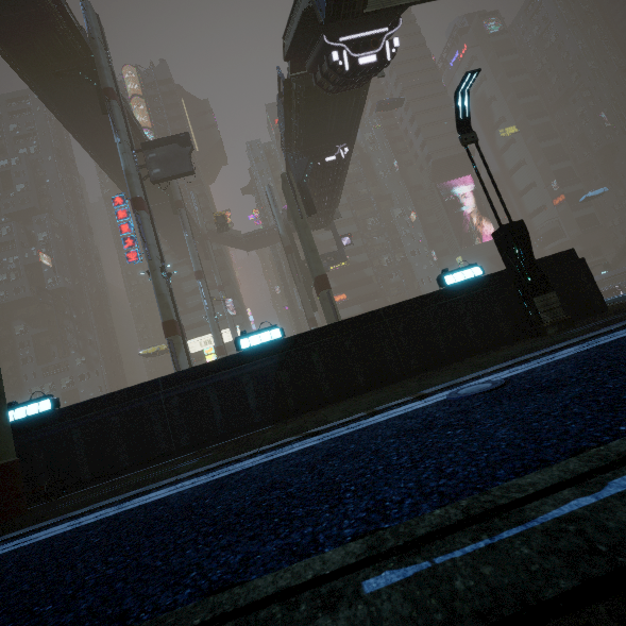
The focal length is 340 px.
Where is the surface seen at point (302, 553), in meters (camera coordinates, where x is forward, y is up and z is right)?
(1.70, -1.23, -0.06)

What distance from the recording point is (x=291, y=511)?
231cm

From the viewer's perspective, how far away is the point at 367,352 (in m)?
8.80

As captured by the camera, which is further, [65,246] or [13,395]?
[65,246]

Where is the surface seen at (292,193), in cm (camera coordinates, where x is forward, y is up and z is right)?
(2400, 831, -143)

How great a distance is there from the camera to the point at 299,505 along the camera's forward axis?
2381mm

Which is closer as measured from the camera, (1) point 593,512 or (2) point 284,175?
(1) point 593,512

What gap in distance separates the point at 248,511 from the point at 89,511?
3.74 m

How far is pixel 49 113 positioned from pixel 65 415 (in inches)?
3725

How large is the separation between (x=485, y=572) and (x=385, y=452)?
1841 millimetres

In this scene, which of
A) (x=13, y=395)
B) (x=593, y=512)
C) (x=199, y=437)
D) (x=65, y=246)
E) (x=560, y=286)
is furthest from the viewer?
(x=65, y=246)

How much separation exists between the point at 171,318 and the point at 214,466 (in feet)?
61.5

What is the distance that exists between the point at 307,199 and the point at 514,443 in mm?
24597

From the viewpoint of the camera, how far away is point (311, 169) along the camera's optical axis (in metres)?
25.5

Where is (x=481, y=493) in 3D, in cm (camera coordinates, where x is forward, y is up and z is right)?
(173, -93, 86)

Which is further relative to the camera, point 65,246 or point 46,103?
point 65,246

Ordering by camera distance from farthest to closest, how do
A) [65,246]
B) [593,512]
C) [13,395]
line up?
1. [65,246]
2. [13,395]
3. [593,512]

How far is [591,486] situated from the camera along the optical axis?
1.49 m

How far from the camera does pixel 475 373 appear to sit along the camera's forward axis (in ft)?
19.5

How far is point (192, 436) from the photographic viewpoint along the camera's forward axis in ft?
26.7

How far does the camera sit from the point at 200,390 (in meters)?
8.36

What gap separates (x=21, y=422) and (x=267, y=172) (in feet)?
221

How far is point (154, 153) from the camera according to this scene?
25717mm
